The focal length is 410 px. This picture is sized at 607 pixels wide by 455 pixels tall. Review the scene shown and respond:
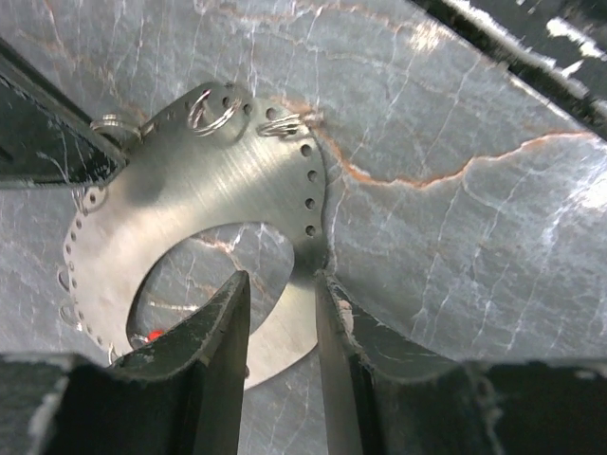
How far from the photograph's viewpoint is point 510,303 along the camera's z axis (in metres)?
0.12

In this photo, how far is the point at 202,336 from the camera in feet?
0.29

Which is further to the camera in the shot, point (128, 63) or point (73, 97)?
point (73, 97)

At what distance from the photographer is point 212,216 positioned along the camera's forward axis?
0.17 m

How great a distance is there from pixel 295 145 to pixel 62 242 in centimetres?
16.4

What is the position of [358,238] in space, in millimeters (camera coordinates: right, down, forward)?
(19, 4, 142)

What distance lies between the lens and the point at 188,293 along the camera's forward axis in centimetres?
18.9

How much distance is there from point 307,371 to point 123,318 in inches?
4.22

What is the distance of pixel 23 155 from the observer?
0.14 metres

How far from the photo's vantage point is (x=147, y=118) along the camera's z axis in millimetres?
173

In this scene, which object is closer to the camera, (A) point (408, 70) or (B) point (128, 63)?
(A) point (408, 70)

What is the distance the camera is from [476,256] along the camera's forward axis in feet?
0.41

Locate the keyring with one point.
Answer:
(195, 116)

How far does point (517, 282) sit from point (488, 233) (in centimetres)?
1.6

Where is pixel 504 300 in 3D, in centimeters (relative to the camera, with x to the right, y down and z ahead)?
(6.0, 2.2, 12.5)

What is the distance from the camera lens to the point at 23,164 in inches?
5.37

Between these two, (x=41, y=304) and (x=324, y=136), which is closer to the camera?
(x=324, y=136)

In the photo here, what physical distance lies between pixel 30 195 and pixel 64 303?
0.07 meters
